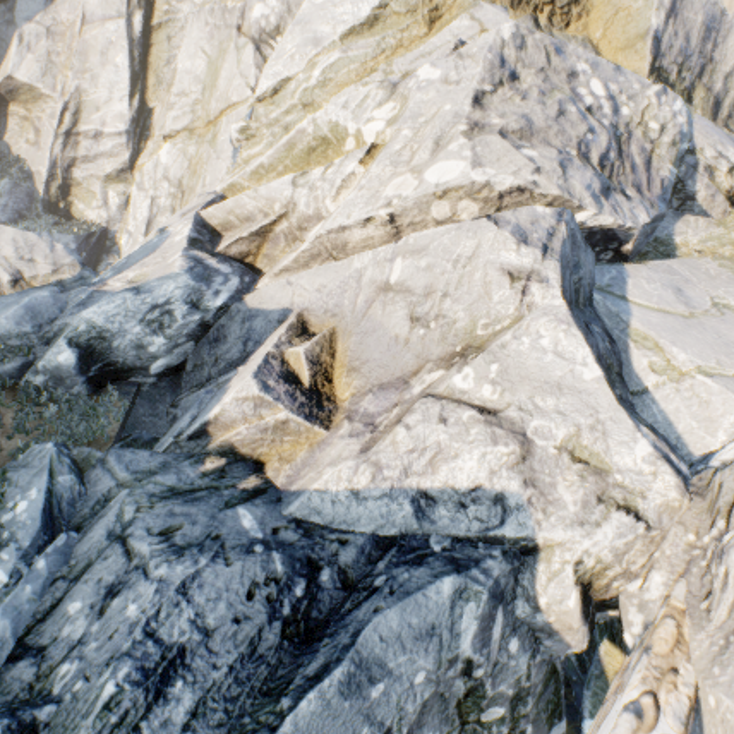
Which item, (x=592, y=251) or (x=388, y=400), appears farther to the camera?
(x=592, y=251)

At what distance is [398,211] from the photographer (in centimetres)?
927

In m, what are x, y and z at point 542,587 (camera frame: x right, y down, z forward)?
(1.69, 2.05, 5.32)

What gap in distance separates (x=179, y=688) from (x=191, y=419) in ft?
15.2

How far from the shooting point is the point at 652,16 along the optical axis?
1553cm

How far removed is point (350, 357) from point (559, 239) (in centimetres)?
360

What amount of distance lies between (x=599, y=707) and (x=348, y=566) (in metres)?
2.89

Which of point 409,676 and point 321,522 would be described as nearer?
point 409,676

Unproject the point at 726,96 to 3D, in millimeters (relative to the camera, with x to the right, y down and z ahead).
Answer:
(13249, -9940, 18115)

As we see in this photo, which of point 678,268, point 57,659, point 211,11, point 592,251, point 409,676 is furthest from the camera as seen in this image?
point 211,11

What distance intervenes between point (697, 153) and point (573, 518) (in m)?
13.9

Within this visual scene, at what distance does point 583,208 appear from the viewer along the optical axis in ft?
31.7

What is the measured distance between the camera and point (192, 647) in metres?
5.06

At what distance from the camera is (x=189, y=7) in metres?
24.5

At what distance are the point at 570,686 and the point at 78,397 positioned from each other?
881 cm

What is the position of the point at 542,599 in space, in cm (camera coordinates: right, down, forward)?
(168, 216, 530)

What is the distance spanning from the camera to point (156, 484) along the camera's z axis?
7.62m

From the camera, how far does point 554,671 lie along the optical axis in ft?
19.5

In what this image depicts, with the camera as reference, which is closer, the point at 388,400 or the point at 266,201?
the point at 388,400

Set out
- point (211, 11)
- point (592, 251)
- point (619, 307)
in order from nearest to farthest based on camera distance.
point (619, 307) → point (592, 251) → point (211, 11)

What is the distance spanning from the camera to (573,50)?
462 inches

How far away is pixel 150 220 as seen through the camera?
852 inches

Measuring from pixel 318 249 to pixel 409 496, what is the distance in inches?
223
